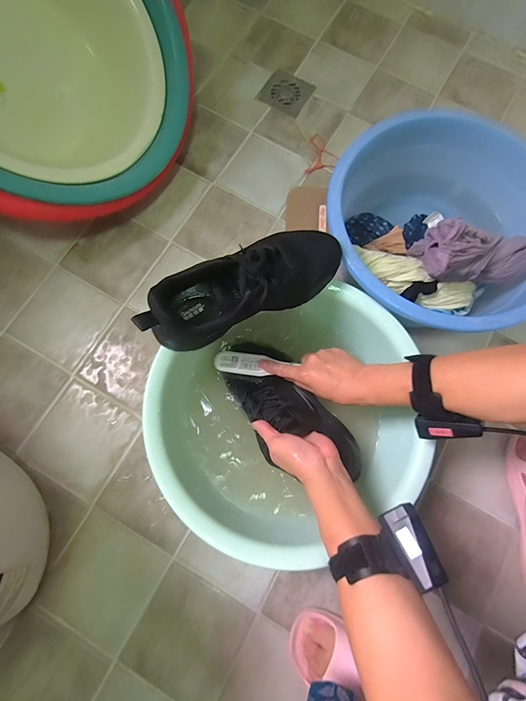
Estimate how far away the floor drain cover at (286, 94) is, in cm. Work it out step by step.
Edge pixels: (265, 82), (306, 102)
Actual size across the line of sight ≈ 10.1 cm
Apparent size = √((306 − 265)² + (102 − 82)²) = 46 px
Focal length ≈ 350 px
Depth = focal length × actual size ÷ apparent size = 350 × 10.1 ÷ 46 = 76.8 cm
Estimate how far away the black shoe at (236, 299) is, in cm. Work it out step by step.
Edge pixels: (139, 330), (340, 245)
Actual size across the line of sight ≈ 28.3 cm
Apparent size = √((340 − 139)² + (330 − 245)²) = 218 px
Depth = focal length × actual size ÷ apparent size = 350 × 28.3 ÷ 218 = 45.4 cm
